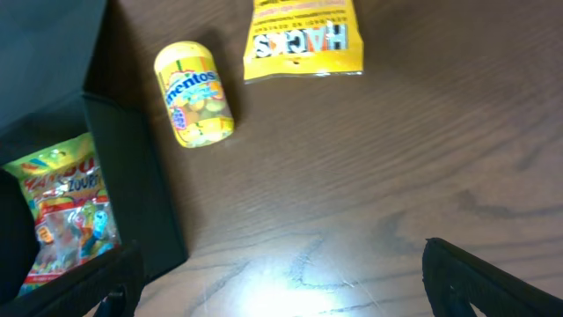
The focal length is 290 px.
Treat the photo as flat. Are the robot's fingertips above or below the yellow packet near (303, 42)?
Below.
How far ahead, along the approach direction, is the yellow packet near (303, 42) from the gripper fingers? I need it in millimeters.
About 214 mm.
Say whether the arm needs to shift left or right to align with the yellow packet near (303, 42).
Right.
